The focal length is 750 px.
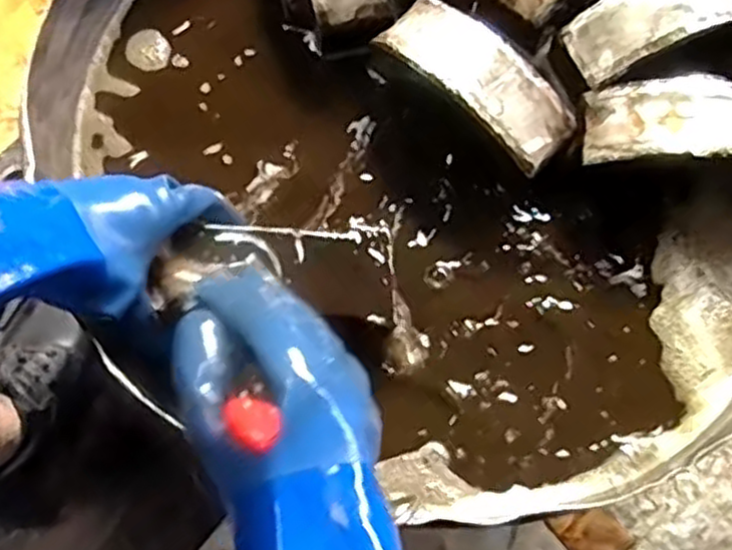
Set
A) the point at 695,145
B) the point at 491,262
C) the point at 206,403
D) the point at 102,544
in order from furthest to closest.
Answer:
the point at 102,544, the point at 491,262, the point at 695,145, the point at 206,403

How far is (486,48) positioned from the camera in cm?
55.0

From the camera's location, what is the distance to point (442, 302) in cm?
56.6

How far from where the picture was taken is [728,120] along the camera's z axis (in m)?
0.521

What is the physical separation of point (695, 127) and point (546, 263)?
0.142m

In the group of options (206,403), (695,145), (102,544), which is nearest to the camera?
(206,403)

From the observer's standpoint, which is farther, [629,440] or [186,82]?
[186,82]

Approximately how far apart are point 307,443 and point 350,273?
0.187 m

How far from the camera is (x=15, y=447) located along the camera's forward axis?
738 mm

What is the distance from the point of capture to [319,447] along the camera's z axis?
362 mm

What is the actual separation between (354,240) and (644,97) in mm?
235

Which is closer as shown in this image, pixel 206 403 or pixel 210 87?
pixel 206 403

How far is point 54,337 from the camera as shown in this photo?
2.706 feet

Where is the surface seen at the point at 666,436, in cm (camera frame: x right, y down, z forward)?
(21.0, 11.3, 53.1)

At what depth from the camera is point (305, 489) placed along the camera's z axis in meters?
0.357

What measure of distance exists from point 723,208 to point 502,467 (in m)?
0.263

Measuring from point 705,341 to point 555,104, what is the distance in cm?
20.3

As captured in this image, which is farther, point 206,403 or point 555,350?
point 555,350

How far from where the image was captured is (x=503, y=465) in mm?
534

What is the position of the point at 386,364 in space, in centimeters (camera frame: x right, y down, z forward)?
(1.5, 6.4, 54.7)

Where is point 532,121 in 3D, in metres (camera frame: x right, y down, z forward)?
(0.121, -0.111, 0.543)

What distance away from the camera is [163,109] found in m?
0.611

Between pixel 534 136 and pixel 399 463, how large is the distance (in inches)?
9.99
